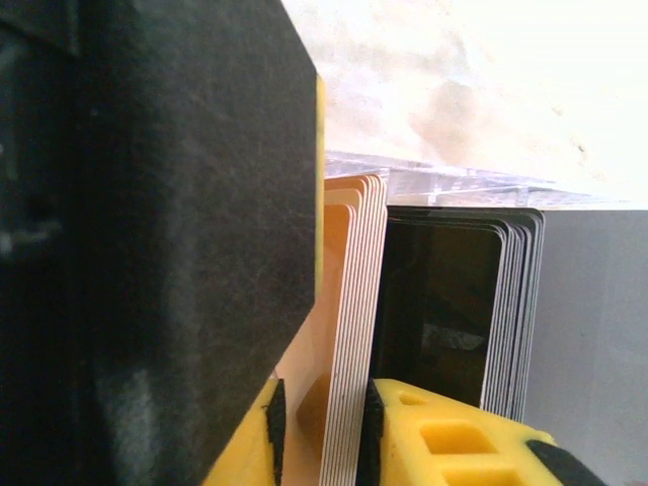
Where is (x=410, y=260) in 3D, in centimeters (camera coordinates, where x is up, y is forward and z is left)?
(-0.3, 9.5, -2.1)

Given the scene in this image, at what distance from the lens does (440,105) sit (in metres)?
0.150

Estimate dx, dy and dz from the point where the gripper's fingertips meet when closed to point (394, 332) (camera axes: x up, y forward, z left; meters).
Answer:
(0.015, 0.003, -0.016)

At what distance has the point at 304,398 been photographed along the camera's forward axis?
8.9cm

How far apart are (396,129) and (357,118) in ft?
0.050

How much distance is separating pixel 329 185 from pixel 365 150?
0.059m

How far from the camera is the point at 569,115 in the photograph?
0.540ft

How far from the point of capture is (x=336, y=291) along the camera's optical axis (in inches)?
3.33

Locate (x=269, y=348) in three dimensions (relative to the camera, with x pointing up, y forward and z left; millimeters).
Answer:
(-12, 49, 7)

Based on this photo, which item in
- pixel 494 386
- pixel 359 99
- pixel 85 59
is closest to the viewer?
pixel 85 59

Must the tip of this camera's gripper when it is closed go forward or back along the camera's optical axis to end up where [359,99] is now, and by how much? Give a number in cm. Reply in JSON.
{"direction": "forward", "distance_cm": 4.9}

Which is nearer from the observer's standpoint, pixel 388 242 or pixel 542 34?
pixel 388 242

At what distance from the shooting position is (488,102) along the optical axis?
155 mm

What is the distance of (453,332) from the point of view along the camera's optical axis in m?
0.087

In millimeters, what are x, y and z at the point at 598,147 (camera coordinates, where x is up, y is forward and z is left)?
(43, 169, -118)

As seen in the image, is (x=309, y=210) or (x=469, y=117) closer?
(x=309, y=210)

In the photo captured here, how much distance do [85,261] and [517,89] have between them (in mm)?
171

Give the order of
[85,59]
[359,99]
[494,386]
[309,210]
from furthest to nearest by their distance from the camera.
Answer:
[359,99], [494,386], [309,210], [85,59]

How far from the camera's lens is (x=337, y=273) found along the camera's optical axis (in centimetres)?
8.5

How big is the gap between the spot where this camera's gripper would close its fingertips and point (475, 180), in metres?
0.105

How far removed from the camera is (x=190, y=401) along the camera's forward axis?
0.037 meters

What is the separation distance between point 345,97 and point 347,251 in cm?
7.9

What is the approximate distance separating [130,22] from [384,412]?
2.71 inches

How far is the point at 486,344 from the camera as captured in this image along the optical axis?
0.270ft

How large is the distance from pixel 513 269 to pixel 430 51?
10.2cm

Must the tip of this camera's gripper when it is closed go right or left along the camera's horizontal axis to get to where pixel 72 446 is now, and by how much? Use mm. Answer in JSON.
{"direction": "left", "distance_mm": 23}

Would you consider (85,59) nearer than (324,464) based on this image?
Yes
